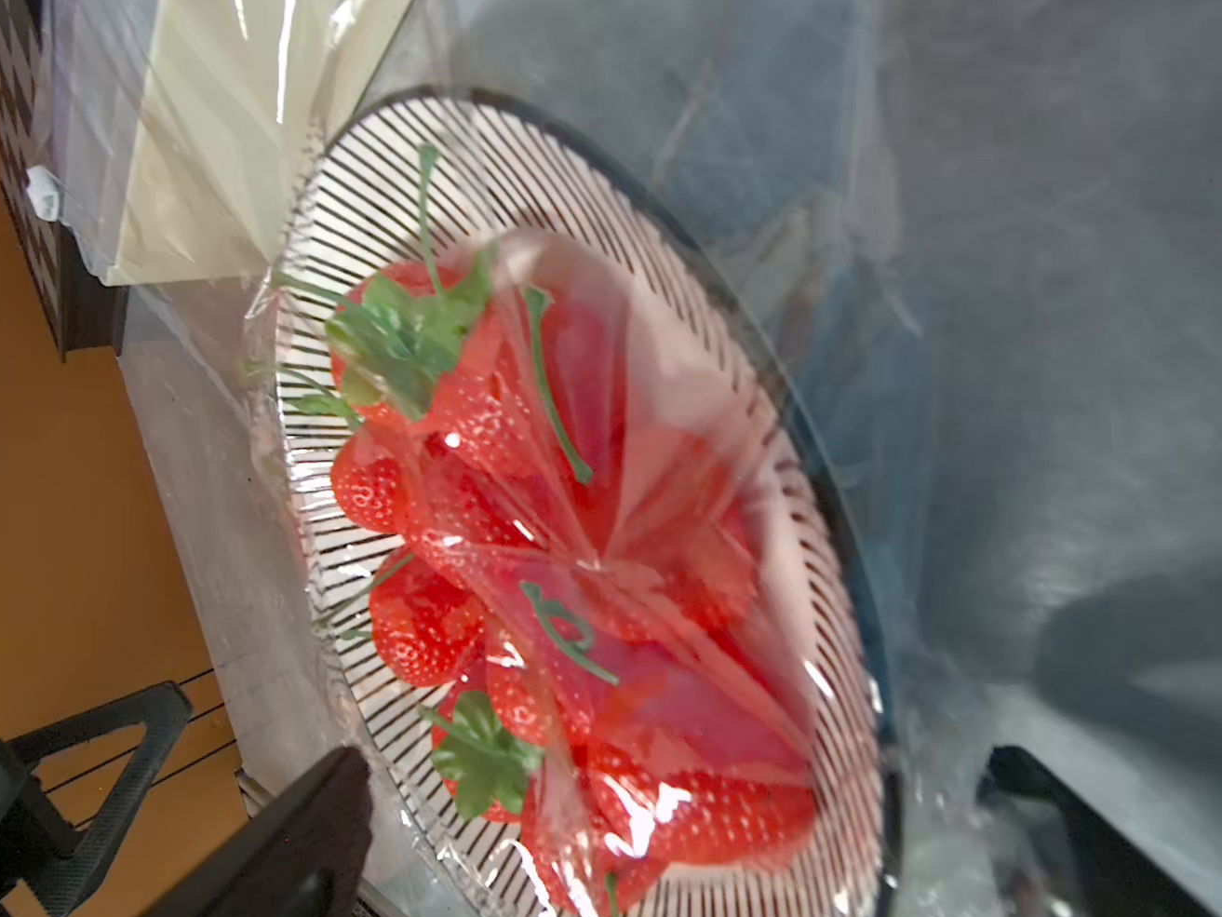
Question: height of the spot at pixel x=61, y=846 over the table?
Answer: It's 0.116 m up.

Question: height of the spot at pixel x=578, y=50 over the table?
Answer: It's 0.000 m up.

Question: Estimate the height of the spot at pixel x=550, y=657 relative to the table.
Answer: It's 0.044 m up.

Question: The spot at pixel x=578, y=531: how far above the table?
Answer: Its height is 0.038 m.

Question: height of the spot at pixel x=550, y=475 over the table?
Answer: Its height is 0.038 m.

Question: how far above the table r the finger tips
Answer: The tips are 0.049 m up.

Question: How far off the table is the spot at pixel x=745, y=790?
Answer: Its height is 0.034 m.

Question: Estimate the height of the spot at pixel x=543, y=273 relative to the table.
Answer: Its height is 0.031 m.

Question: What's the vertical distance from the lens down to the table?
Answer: The camera is at 0.109 m.

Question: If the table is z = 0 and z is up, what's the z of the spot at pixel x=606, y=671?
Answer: It's 0.040 m up.

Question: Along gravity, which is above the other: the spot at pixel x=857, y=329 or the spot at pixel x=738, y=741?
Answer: The spot at pixel x=738, y=741 is higher.

